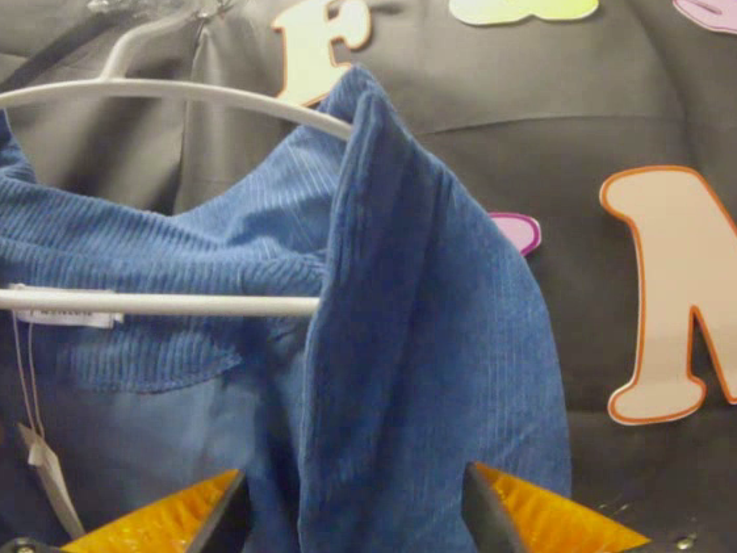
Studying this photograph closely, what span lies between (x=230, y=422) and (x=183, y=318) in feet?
0.152

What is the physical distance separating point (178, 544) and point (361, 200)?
12.4 centimetres

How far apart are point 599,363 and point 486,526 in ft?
1.157

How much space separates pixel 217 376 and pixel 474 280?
105mm

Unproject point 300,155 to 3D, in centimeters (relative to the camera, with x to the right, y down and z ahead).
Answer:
(-2.9, -6.0, 17.2)

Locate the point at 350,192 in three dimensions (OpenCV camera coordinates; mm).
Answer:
(-5, -29, 123)

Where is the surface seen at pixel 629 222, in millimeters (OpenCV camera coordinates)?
(277, -69, 377)

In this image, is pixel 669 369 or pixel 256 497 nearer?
pixel 256 497

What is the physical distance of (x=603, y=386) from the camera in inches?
14.95

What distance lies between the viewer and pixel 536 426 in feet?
0.467

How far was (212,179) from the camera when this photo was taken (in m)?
0.664

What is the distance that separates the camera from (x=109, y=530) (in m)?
0.078

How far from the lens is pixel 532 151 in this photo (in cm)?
44.2

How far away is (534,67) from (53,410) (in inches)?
24.09

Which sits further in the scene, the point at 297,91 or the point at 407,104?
the point at 297,91

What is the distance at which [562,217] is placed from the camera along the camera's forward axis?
420mm

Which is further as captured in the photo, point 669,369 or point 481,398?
point 669,369

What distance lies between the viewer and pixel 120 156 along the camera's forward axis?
0.597m

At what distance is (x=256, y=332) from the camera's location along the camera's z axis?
147 mm

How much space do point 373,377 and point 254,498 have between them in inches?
2.75

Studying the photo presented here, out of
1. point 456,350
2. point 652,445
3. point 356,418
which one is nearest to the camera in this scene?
point 356,418

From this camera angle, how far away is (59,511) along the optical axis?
10.4 centimetres

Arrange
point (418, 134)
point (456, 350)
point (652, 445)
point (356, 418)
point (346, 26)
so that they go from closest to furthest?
point (356, 418) < point (456, 350) < point (652, 445) < point (418, 134) < point (346, 26)
